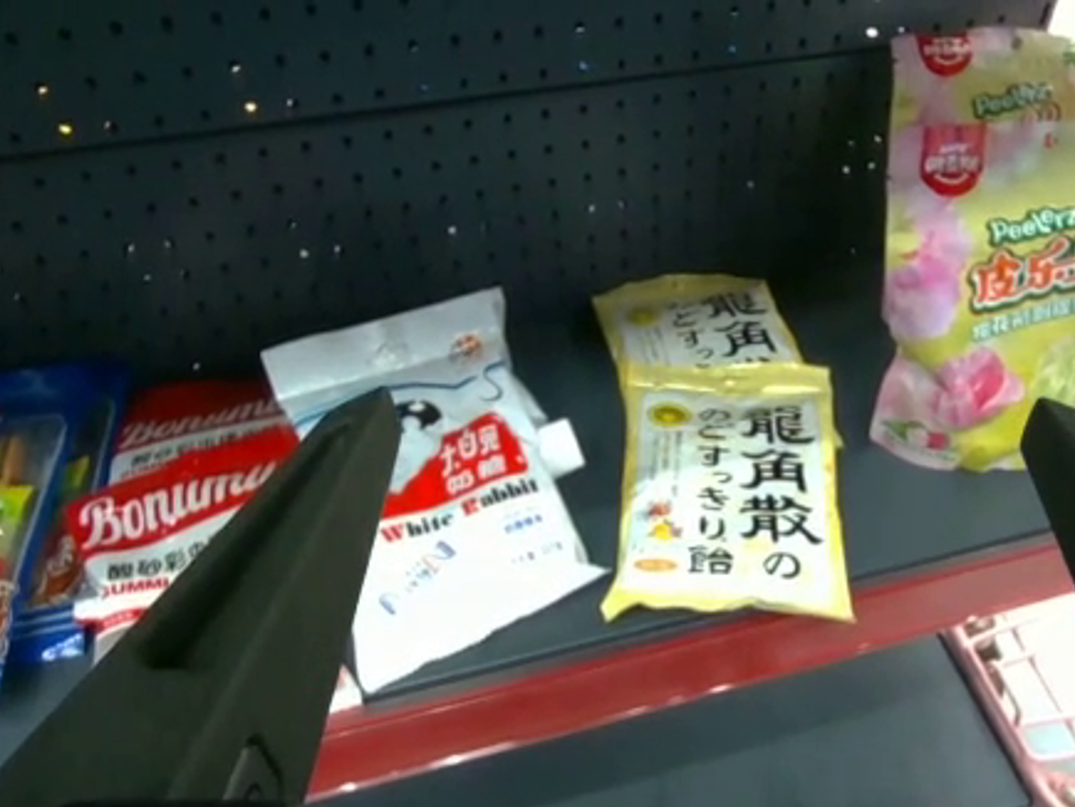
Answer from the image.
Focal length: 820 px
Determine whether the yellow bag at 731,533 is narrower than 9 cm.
no
